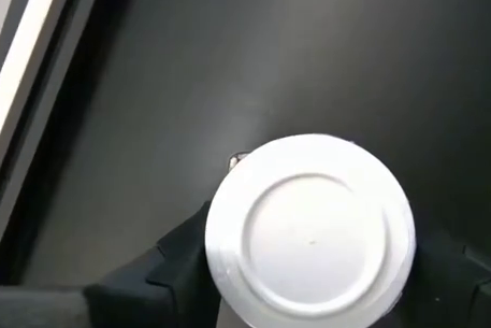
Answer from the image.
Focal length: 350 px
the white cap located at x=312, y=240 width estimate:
0.043m.
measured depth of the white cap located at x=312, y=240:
0.069m.
